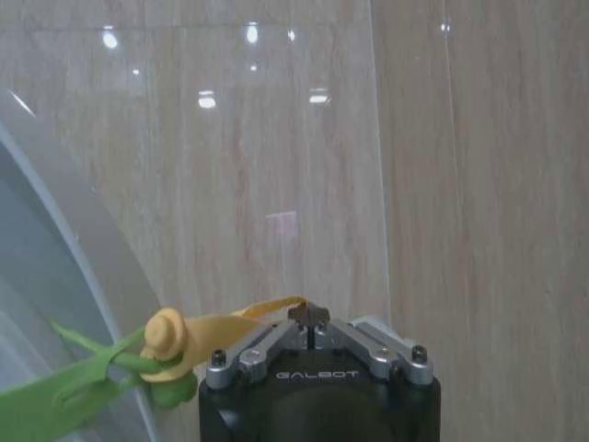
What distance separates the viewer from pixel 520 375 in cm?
34.9

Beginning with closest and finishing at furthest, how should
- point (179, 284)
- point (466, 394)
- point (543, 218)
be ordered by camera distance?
point (543, 218), point (466, 394), point (179, 284)

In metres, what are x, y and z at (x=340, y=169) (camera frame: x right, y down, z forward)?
(0.085, -0.091, 0.644)

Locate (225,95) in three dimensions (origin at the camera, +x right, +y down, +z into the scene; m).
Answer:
(-0.159, -0.211, 0.641)

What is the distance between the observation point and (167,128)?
62.3cm

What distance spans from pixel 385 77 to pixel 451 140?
10.39 inches

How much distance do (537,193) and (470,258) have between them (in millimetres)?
128

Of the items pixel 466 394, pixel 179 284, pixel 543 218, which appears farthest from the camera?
pixel 179 284

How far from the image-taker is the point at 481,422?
0.421 metres

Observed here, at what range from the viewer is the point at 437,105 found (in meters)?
0.490

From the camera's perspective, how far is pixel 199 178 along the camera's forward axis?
24.39 inches

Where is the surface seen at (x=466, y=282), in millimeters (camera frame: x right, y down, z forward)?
(243, 61, 439)

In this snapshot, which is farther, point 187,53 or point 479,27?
point 187,53

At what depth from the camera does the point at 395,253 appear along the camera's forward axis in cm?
62.8

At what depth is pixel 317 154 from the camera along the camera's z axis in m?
0.644

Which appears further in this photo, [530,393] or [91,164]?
[91,164]

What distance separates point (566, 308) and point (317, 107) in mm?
498

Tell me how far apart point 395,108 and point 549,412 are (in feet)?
1.558

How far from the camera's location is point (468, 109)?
0.413 meters

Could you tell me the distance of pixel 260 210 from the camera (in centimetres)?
62.3

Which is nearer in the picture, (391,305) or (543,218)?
(543,218)

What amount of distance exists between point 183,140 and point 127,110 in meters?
0.124

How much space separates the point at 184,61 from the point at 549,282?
67.7 centimetres
